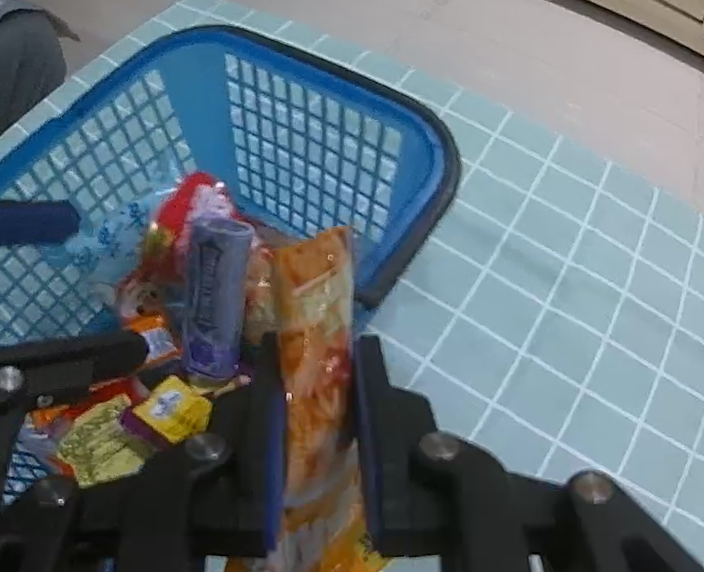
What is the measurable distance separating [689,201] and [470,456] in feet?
3.54

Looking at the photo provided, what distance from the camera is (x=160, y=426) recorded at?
0.750 feet

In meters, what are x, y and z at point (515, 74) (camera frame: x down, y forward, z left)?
(-0.472, 1.053, -0.383)

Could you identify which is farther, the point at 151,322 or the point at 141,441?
the point at 151,322

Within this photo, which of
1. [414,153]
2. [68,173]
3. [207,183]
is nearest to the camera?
[414,153]

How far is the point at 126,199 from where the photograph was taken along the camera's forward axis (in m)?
0.25

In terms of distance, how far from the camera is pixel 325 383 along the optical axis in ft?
0.37

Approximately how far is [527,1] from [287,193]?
1262mm

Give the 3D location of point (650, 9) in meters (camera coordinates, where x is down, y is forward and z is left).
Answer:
(-0.720, 1.072, -0.844)

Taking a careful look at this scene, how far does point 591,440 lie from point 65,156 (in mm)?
335

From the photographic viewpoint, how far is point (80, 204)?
25.3cm

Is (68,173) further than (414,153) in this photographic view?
Yes

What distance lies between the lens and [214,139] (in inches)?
11.86

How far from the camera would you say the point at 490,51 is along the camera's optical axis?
1.09 meters

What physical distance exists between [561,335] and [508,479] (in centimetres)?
24.9

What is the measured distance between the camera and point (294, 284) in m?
0.11

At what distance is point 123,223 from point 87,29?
1.33 metres

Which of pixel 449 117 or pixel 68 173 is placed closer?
pixel 68 173

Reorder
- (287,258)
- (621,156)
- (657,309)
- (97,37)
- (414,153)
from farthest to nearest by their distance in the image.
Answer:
(97,37), (621,156), (657,309), (414,153), (287,258)

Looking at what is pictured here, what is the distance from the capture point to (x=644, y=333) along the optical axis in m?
0.30

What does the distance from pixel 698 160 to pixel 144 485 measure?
123.4 cm

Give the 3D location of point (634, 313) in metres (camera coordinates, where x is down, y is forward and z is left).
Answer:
(0.024, 0.308, -0.192)

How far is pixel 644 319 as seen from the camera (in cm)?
30.6
